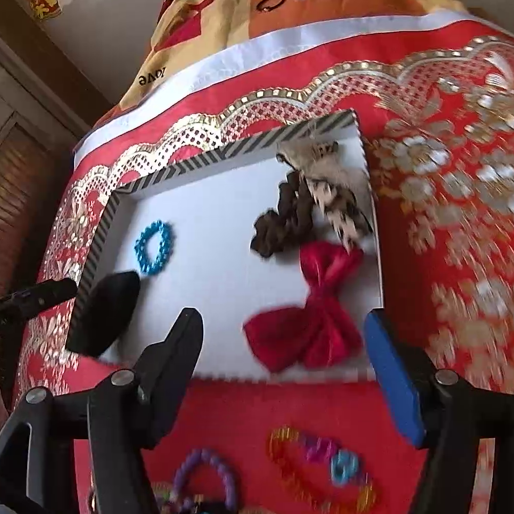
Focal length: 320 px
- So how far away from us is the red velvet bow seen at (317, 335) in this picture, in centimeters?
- Approx. 19.6 centimeters
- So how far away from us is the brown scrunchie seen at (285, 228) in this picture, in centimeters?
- Approx. 25.4 centimeters
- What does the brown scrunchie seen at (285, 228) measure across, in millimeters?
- Approx. 38 millimeters
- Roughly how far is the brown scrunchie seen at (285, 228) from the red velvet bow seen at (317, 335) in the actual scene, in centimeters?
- Approx. 9.2 centimeters
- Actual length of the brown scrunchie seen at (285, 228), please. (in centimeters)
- Approx. 6.3 centimeters
